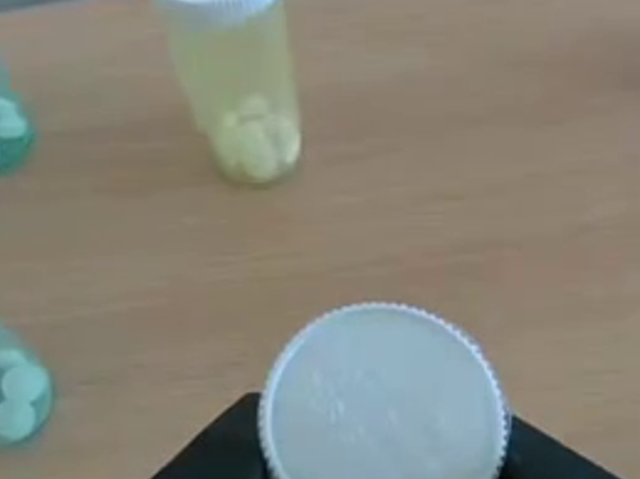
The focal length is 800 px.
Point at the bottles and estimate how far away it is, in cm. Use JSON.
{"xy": [213, 38], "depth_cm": 15.3}
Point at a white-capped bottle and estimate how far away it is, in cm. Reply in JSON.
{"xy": [384, 428], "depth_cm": 8.8}
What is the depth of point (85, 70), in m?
0.217
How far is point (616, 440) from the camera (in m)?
0.161
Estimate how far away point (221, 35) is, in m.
0.152
